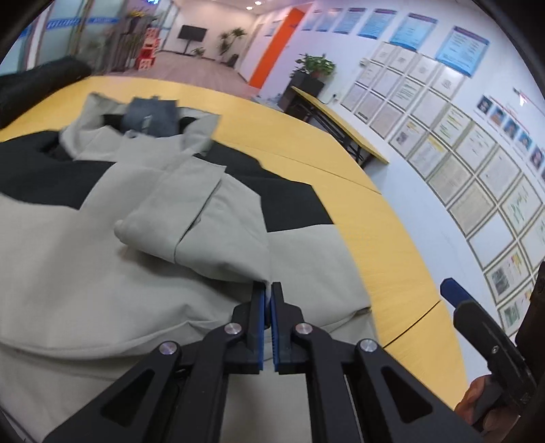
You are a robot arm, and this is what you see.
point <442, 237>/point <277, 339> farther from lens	point <442, 237>
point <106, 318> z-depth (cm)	9.6
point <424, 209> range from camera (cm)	107.4
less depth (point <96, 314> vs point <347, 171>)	point <96, 314>
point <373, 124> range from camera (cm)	144.0
